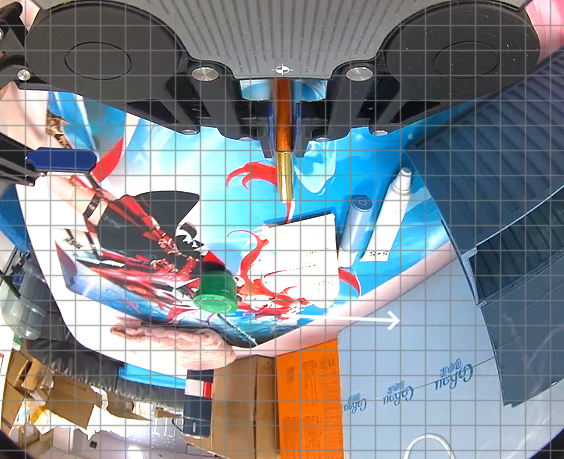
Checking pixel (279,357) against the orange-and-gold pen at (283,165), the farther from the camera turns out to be pixel (279,357).
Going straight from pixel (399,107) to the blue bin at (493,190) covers 0.09 metres.
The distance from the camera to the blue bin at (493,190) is 0.11 metres.
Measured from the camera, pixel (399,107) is 0.07 metres away.
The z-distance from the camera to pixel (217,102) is 0.07 metres.
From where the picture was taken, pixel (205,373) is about 0.52 metres away.
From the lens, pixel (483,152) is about 0.12 metres away.
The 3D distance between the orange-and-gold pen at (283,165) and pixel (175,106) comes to 0.09 metres.
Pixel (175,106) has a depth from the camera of 0.07 metres.
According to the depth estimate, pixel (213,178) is 0.19 metres from the camera.
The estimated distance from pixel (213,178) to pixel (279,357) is 0.52 metres.
